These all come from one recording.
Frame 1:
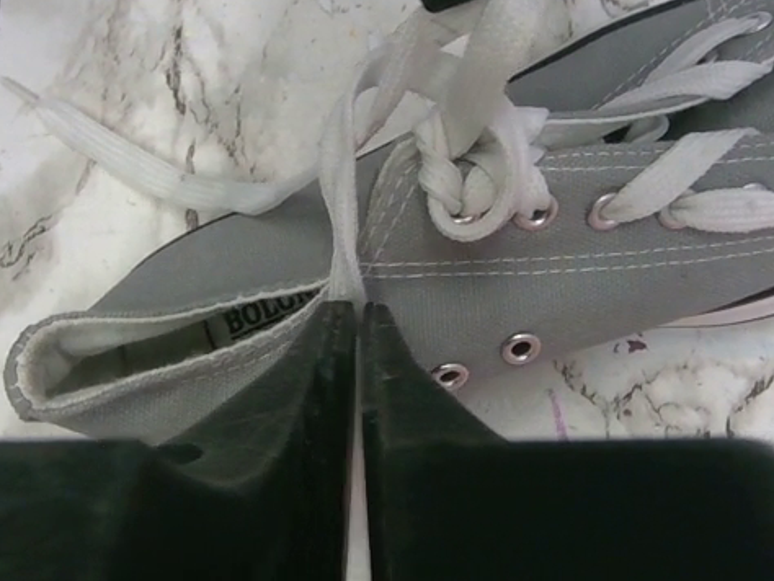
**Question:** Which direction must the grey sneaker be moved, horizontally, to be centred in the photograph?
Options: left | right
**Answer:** left

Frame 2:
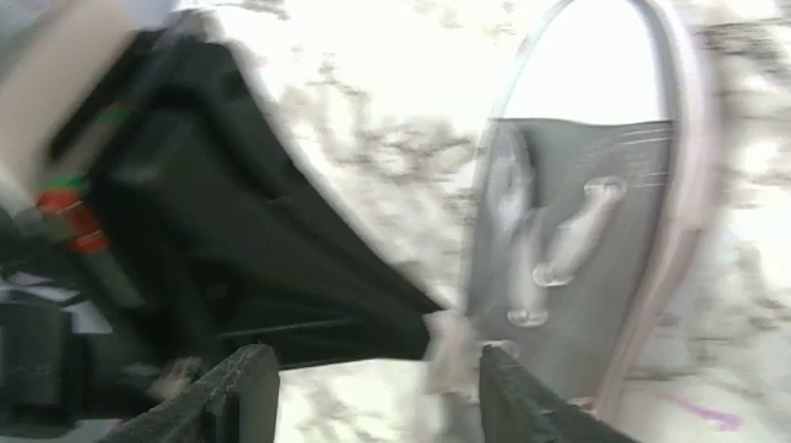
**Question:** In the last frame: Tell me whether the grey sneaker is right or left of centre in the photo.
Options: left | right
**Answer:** right

